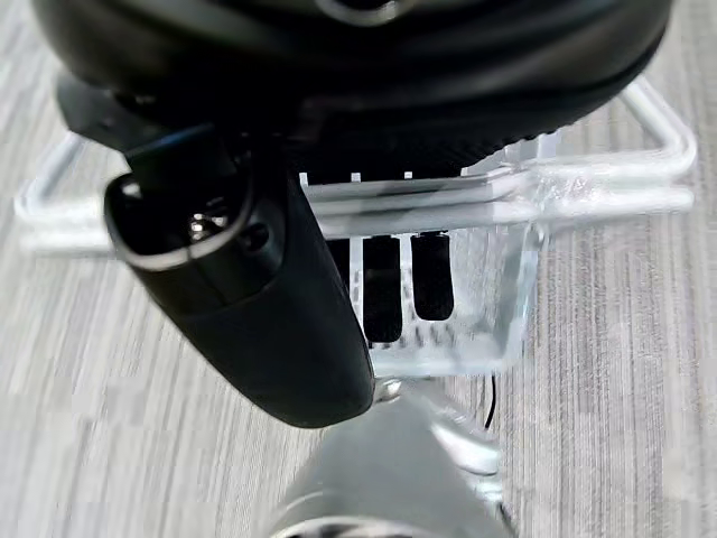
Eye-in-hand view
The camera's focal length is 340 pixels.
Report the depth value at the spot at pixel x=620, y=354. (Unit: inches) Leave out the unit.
22.1
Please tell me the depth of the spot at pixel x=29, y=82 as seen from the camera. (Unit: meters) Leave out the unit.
1.069
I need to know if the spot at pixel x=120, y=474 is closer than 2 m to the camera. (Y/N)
Y.
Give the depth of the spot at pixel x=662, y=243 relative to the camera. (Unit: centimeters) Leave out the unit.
58.4
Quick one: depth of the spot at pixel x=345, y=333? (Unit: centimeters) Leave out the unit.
7.1
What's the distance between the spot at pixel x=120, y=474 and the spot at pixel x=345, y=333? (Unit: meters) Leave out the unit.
0.883
